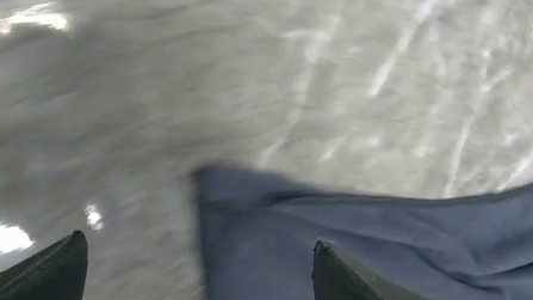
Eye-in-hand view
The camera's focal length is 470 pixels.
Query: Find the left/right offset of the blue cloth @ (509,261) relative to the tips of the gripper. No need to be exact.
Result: It comes to 21 cm right.
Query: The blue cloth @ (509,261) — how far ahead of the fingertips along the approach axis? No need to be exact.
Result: The blue cloth @ (509,261) is 9 cm ahead.
